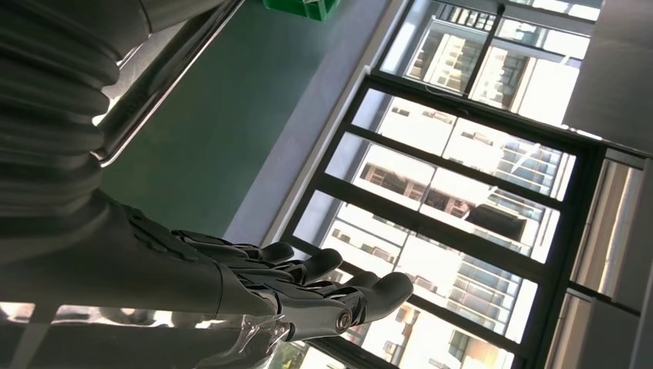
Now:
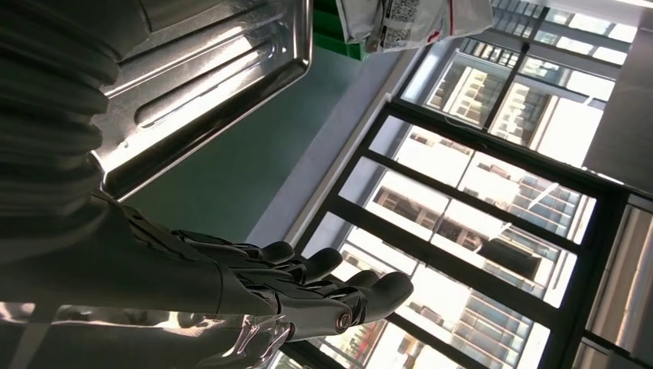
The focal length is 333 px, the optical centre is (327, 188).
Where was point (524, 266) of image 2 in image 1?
[510, 229]
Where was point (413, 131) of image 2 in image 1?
[395, 103]
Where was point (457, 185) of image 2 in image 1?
[442, 155]
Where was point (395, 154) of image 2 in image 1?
[378, 128]
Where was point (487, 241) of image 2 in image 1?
[474, 208]
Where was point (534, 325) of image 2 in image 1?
[523, 283]
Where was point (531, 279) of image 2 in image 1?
[518, 240]
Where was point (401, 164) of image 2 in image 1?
[385, 137]
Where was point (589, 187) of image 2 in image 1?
[569, 145]
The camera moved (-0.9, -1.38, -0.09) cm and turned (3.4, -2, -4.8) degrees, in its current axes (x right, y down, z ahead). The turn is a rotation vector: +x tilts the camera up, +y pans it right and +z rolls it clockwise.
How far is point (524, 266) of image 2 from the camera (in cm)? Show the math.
Same point in image 1: (510, 229)
Lens distortion: small
Corrected for the turn = (510, 229) rotated by (-3.4, 2, 4.8) degrees = (522, 266)
Parallax in x = 522 - 524 = -2 px, too small to triangulate
Depth by eye: about 240.8 cm
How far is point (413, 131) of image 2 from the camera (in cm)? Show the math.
Same point in image 1: (395, 103)
Lens distortion: small
Corrected for the turn = (395, 103) rotated by (-3.4, 2, 4.8) degrees = (412, 130)
Parallax in x = 412 - 413 = -1 px, too small to triangulate
Depth by eye: about 307.1 cm
